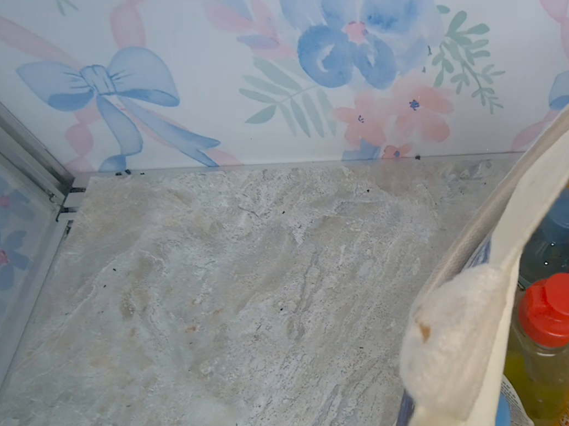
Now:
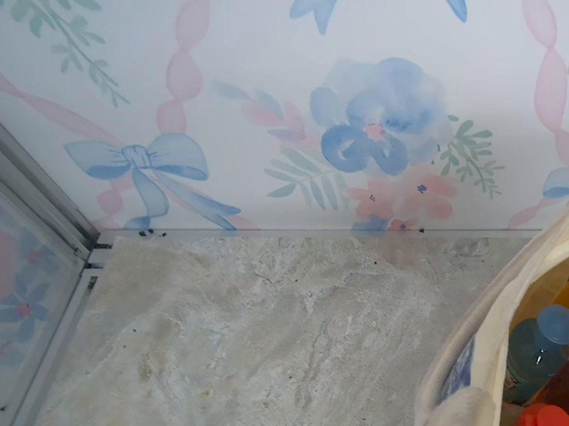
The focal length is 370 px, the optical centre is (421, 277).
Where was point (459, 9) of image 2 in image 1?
out of view
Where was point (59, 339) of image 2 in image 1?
[38, 284]
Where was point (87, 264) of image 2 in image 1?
[63, 209]
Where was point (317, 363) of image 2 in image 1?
[309, 293]
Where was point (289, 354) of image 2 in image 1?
[279, 286]
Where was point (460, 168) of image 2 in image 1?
[456, 76]
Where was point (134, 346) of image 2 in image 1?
[115, 285]
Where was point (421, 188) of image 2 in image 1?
[414, 104]
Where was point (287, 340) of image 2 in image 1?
[276, 272]
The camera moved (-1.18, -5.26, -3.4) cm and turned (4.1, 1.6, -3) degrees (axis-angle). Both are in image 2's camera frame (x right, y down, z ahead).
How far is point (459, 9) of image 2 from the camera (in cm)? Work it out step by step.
In image 1: out of view, so can't triangulate
Depth by eye ≈ 33.6 cm
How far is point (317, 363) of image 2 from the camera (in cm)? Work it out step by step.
In image 1: (309, 293)
Lens distortion: small, but non-square pixels can throw off triangulation
Depth by eye ≈ 41.1 cm
